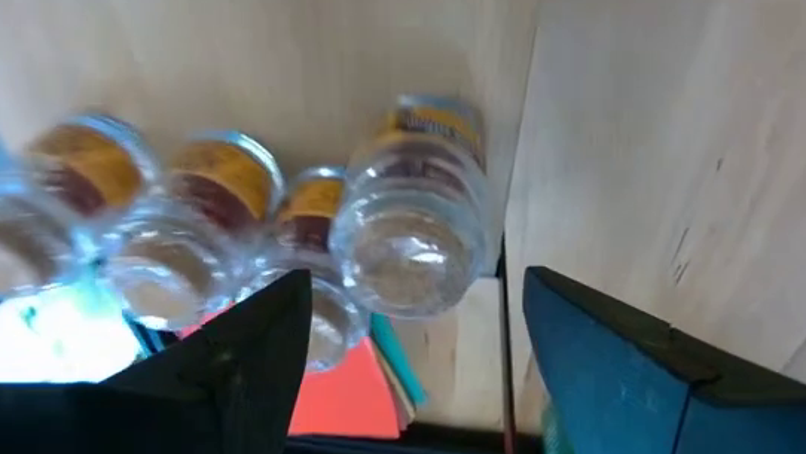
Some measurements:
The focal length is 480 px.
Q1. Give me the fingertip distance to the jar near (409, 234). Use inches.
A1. 0.5

